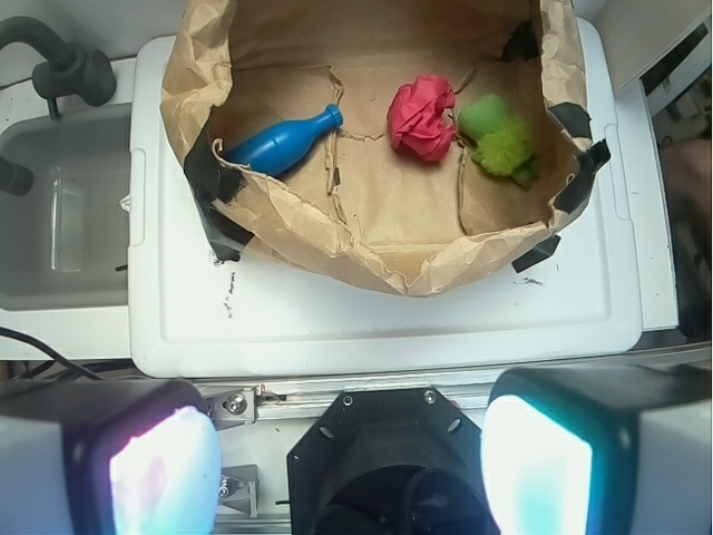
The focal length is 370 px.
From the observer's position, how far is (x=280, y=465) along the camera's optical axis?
0.924 ft

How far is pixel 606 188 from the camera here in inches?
11.40

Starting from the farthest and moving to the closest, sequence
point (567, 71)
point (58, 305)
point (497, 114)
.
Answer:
point (58, 305) → point (497, 114) → point (567, 71)

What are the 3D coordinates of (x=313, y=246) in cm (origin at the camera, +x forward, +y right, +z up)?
(17.3, -1.2, 1.2)

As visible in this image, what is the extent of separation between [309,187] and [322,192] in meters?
0.01

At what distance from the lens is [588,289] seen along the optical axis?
0.28 meters

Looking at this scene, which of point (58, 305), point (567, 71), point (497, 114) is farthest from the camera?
point (58, 305)

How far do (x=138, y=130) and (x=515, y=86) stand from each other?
31.9 cm

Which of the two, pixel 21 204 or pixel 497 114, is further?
pixel 21 204

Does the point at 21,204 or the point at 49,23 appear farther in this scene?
the point at 21,204

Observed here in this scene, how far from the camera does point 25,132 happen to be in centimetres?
32.2

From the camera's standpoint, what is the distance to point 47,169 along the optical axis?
31.8 cm

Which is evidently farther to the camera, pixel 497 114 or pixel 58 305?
pixel 58 305

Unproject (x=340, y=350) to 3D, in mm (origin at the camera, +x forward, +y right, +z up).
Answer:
(285, 1, -60)

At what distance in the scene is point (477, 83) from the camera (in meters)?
0.30

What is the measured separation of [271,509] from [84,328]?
21.5 centimetres

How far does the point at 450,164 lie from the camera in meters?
0.29

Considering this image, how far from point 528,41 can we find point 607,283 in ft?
0.65

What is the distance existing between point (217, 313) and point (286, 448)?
4.68 inches

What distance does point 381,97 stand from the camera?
0.30 meters

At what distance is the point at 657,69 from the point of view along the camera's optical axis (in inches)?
9.91

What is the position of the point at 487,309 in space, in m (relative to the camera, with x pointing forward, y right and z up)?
(0.283, 0.115, -0.028)

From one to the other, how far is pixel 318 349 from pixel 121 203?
0.689 ft
